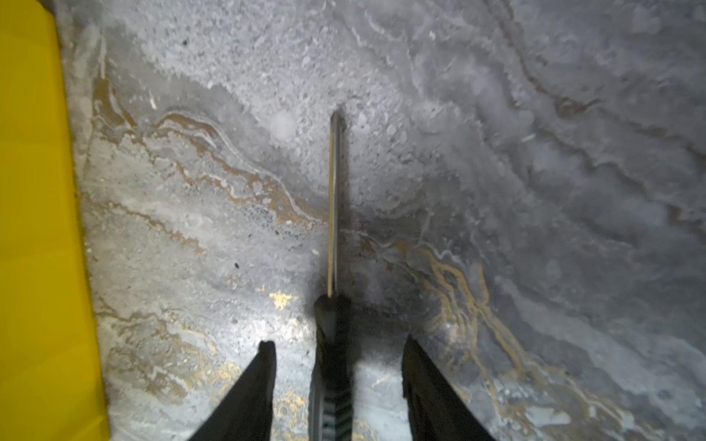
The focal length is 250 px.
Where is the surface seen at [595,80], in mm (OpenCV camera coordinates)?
(92, -47, 91)

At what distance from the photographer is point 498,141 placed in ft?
0.319

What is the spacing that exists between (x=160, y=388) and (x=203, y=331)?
1.67 inches

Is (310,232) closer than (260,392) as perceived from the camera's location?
No

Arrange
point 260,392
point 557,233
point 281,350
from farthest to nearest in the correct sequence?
point 281,350, point 557,233, point 260,392

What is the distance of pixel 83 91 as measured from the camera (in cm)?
12.4

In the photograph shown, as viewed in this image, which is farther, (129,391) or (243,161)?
(129,391)

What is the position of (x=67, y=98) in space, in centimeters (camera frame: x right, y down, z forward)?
(-14.1, -5.7, 12.5)

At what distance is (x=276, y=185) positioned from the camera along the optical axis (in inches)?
4.42

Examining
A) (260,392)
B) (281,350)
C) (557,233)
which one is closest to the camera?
(260,392)

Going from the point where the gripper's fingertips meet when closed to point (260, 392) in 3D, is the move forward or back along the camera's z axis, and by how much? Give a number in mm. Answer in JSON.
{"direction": "back", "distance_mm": 20}

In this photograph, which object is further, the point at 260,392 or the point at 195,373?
the point at 195,373

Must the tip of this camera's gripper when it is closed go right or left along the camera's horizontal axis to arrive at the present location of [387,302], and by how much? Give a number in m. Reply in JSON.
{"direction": "right", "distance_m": 0.018}

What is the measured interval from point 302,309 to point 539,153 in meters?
0.116

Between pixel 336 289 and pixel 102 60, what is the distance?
154 mm

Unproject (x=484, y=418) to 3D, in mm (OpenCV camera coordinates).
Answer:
(61, 81, 107)

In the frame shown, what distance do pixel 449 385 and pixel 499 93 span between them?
9.8cm

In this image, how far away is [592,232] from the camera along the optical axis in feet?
0.311

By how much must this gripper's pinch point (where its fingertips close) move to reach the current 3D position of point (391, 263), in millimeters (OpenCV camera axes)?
(20, -32, 12)

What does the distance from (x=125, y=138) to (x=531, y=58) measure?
183 mm

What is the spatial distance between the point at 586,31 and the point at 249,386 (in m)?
0.160

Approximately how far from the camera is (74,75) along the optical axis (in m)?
0.124

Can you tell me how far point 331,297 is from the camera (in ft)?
0.349

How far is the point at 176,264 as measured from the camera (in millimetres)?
123

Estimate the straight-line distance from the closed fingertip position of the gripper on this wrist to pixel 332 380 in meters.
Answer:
0.014

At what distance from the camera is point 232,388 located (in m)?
0.070

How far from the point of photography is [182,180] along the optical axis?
0.390 ft
